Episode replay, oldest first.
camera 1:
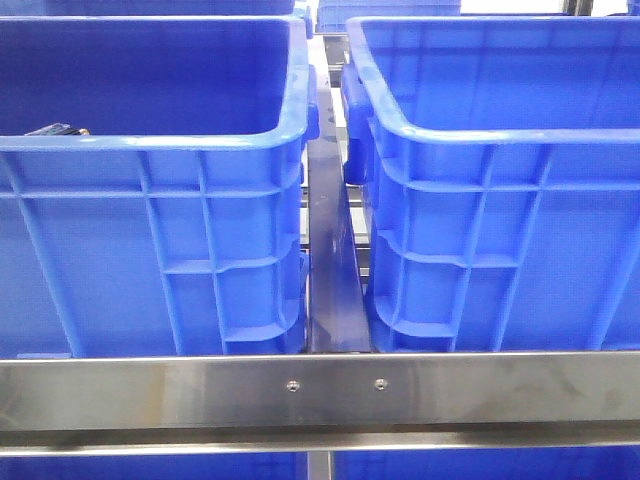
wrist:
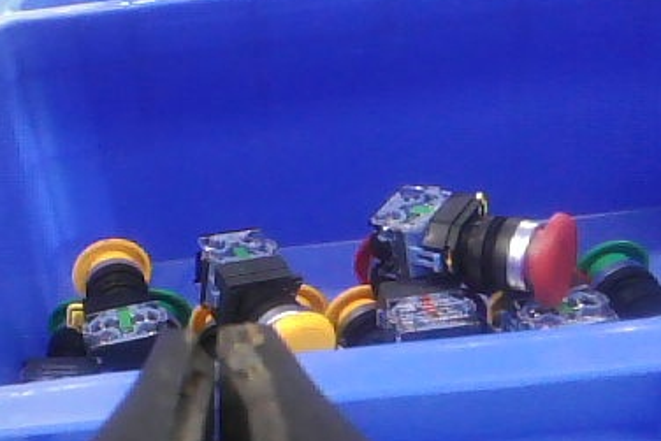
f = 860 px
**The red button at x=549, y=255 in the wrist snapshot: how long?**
3.7 centimetres

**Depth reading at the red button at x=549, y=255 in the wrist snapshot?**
34.3 centimetres

